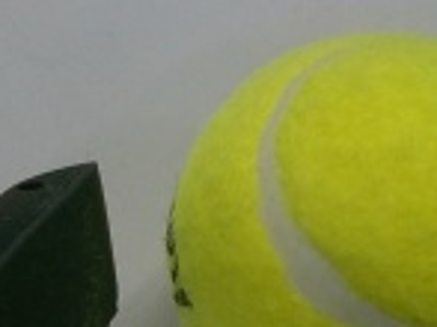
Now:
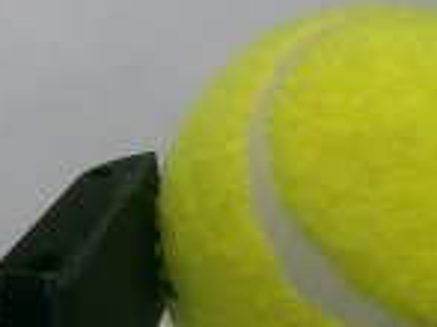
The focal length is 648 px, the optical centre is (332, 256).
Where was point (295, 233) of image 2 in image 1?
moved
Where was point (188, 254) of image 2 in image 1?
moved
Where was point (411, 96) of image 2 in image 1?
moved
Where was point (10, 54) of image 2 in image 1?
out of view
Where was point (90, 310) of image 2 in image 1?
on the gripper
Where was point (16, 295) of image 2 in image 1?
on the gripper
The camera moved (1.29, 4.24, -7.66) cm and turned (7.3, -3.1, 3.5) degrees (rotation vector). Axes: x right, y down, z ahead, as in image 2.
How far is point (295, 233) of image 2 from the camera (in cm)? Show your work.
Match in image 1: it moved, so can't triangulate
Estimated depth ≈ 8.5 cm
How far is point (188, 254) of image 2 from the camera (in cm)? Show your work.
Match in image 1: it moved, so can't triangulate
Estimated depth ≈ 9.5 cm
